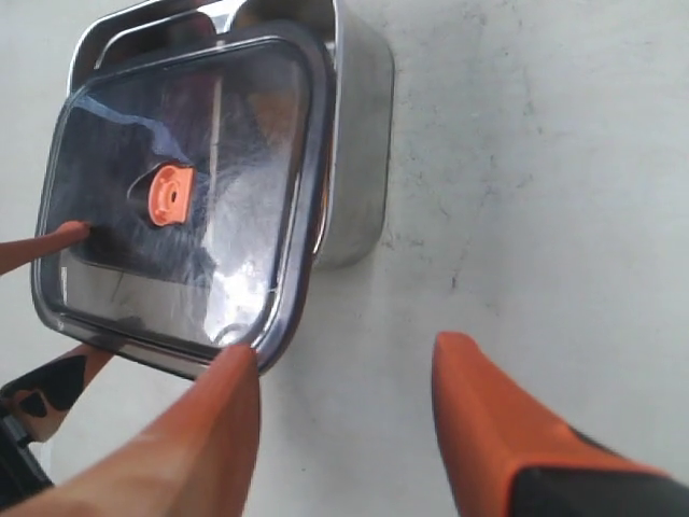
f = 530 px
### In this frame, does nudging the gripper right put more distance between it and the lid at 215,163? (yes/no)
yes

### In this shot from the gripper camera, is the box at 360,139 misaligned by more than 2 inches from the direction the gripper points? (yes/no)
no

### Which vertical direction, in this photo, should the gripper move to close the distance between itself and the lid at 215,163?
up

